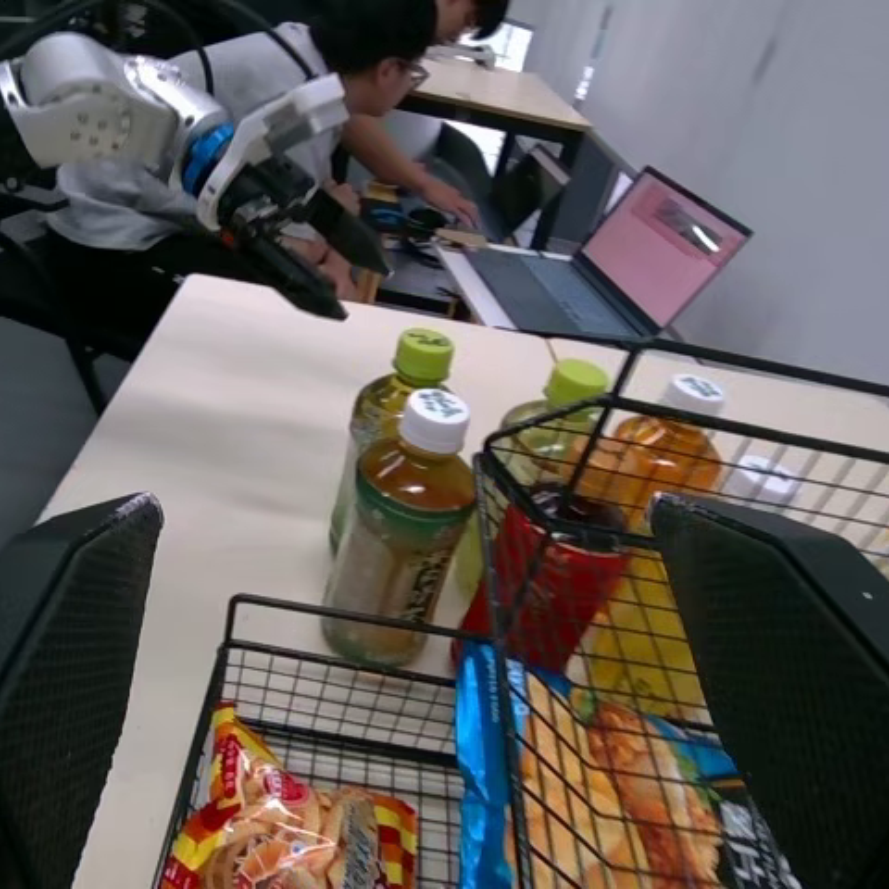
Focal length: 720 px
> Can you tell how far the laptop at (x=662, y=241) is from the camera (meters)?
1.192 meters
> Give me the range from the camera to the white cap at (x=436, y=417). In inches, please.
12.2 inches
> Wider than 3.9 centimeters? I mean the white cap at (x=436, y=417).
no
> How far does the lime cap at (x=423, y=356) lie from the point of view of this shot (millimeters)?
363 millimeters
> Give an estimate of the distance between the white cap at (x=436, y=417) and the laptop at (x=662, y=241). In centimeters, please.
105.4 centimeters
